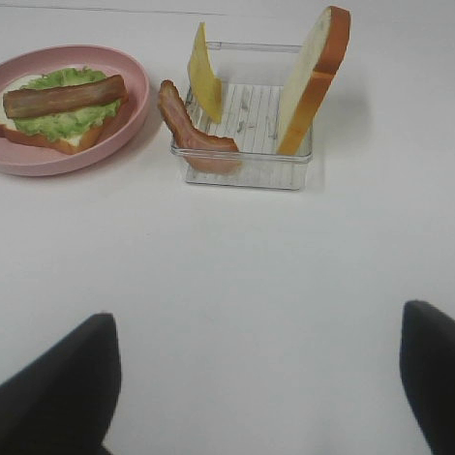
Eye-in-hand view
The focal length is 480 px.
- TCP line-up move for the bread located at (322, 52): 6.7 centimeters right, 5.3 centimeters up
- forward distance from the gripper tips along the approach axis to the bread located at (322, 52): 33.7 centimeters
